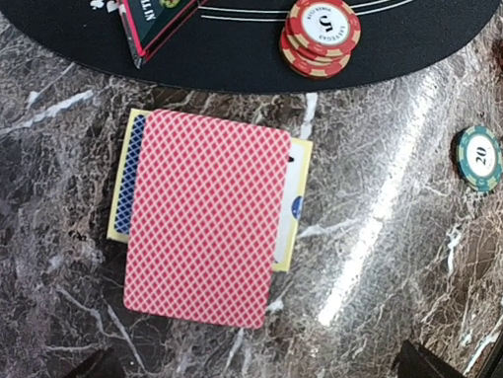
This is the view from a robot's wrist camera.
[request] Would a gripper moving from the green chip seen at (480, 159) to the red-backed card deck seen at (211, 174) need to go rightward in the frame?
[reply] No
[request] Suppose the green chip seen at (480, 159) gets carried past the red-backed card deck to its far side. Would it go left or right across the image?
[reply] Left
